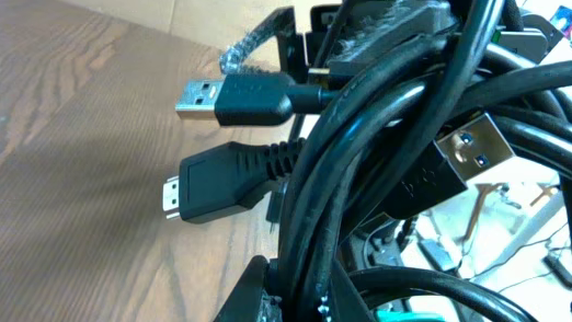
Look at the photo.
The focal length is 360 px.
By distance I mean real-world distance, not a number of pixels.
**Distance, pixel (119, 262) to pixel (192, 128)? A rough figure will do.**
262 millimeters

**Estimate how far pixel (293, 11) lies from pixel (238, 237) in the physical scene. A rough figure will do.**
253 millimeters

**Give me the direct distance from pixel (147, 318) to pixel (466, 227). A rough figure will do.**
2283 millimeters

**Pixel (293, 11) is how far from the camera? A rough figure will do.**
277 millimeters

**Along the viewing direction, how far away is pixel (119, 262)? A rough figure will do.**
340 millimeters

**Depth-wise, which is further back, pixel (466, 227) or pixel (279, 294)?**
pixel (466, 227)

